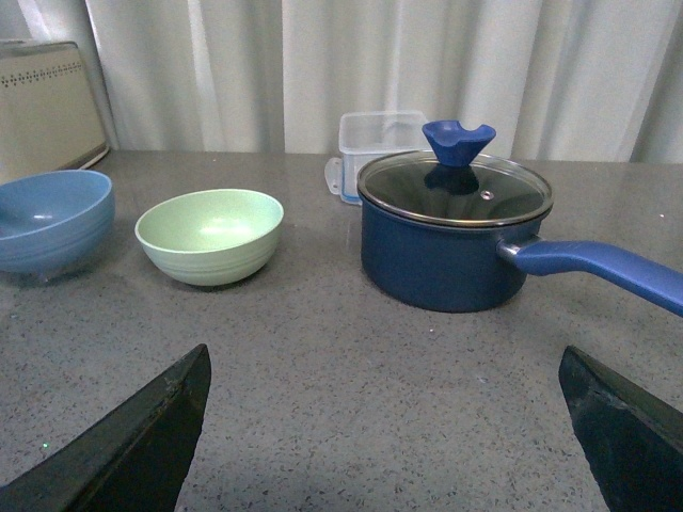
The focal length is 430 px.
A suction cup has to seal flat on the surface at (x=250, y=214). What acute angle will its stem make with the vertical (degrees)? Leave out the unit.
75
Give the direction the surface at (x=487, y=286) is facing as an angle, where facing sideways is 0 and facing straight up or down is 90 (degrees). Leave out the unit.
5
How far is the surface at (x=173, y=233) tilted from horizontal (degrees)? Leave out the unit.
63
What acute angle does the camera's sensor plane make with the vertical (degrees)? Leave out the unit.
30
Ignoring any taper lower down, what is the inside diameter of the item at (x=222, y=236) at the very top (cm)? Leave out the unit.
12.6
